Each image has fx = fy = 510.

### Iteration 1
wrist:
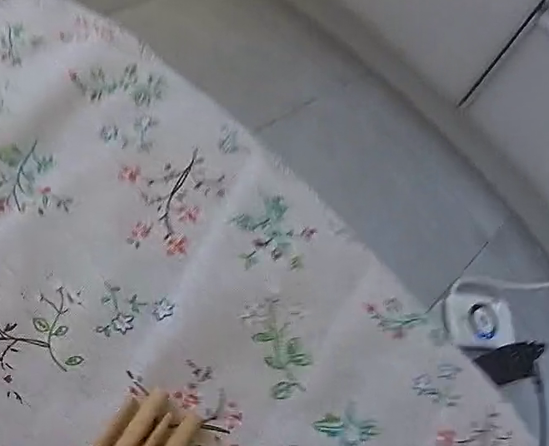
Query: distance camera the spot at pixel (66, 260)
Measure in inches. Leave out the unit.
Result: 8.6
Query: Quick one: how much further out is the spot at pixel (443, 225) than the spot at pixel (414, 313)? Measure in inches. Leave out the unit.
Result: 15.9
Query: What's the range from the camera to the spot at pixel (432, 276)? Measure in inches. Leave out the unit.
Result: 24.1
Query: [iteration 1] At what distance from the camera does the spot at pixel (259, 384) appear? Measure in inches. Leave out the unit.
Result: 8.5

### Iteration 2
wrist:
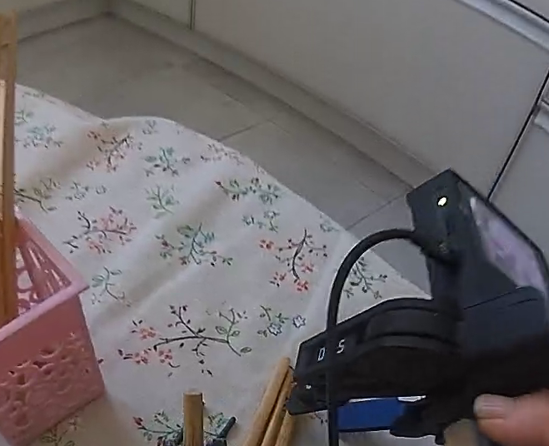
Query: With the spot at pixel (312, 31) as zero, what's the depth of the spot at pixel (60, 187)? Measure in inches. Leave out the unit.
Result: -18.9
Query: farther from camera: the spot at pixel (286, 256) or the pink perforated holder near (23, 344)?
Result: spot at pixel (286, 256)

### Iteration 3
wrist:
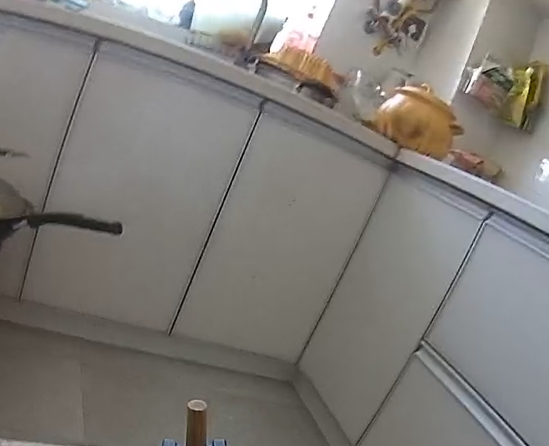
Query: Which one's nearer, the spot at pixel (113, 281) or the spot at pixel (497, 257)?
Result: spot at pixel (497, 257)
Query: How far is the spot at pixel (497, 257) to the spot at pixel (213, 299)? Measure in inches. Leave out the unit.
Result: 28.5
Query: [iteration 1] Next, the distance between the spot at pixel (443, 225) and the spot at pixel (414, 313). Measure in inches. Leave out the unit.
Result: 17.0
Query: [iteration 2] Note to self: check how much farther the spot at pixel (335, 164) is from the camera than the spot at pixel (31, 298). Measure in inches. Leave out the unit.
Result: 27.3

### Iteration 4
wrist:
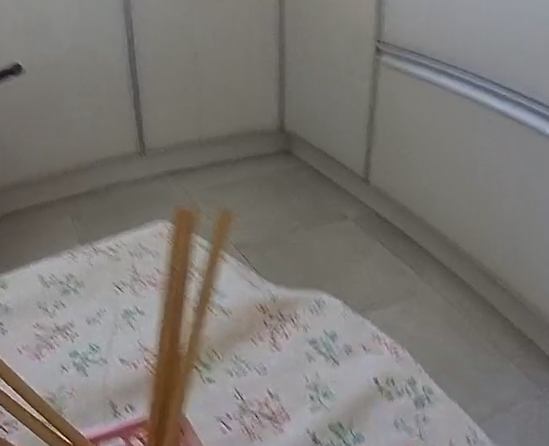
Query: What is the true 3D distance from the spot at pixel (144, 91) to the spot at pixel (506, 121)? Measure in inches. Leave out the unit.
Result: 33.1
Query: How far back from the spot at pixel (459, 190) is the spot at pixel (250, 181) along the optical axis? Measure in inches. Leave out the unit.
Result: 17.5
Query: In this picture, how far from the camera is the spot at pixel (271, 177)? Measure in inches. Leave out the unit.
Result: 54.8
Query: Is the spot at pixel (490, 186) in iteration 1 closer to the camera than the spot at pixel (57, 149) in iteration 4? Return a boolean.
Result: True
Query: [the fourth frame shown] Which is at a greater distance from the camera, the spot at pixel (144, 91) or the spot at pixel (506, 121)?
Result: spot at pixel (144, 91)
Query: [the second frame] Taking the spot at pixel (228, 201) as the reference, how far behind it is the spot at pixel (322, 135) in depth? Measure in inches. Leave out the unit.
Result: 23.5
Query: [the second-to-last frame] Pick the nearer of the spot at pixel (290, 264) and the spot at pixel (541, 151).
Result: spot at pixel (290, 264)
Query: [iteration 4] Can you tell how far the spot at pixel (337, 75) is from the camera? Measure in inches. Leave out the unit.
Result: 46.3
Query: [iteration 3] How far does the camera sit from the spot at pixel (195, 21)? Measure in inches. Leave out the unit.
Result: 58.6
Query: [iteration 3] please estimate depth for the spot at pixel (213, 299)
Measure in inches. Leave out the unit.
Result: 52.5
